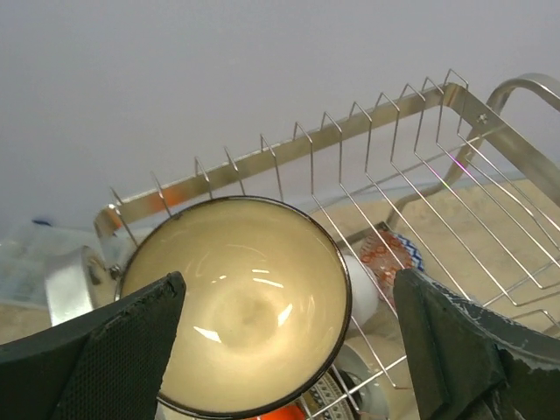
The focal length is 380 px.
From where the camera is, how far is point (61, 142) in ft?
1.834

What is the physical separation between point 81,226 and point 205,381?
0.581 meters

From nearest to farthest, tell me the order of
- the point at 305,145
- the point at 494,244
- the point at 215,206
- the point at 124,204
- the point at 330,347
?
the point at 330,347, the point at 215,206, the point at 124,204, the point at 305,145, the point at 494,244

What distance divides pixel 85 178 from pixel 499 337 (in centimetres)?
65.2

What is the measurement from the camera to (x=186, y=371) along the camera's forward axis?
217 millimetres

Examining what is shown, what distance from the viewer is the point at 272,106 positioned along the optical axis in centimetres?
56.1

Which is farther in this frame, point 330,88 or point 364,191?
point 364,191

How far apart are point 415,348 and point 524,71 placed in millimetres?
630

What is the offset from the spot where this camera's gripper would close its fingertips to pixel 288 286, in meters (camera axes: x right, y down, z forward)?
(0.000, 0.026, 0.108)

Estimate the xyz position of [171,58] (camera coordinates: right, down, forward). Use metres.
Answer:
(-0.133, -0.189, 0.481)

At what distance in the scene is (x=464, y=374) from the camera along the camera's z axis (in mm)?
87

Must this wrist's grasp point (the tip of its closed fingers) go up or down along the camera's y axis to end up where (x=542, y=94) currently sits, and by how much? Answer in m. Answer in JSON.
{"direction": "up", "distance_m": 0.125}

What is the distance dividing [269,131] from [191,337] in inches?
16.26

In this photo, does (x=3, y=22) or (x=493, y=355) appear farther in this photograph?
(x=3, y=22)

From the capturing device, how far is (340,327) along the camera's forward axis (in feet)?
0.690

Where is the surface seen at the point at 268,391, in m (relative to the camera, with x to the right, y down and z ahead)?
(-0.006, 0.097, 0.200)

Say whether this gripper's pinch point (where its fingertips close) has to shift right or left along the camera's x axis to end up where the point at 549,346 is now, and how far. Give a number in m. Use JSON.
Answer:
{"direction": "right", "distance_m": 0.047}

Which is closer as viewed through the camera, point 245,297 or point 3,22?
point 245,297

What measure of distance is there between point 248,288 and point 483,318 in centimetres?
19.0

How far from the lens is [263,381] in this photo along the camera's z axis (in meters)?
0.213

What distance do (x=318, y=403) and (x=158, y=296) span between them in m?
0.359

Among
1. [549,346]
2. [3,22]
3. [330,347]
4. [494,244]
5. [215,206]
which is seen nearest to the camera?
[549,346]

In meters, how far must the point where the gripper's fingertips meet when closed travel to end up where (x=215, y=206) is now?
0.119

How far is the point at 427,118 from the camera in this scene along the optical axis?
0.628 meters

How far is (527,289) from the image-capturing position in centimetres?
63.0

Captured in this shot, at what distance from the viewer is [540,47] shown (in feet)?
1.774

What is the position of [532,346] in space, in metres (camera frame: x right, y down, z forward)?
(0.051, 0.027, 0.070)
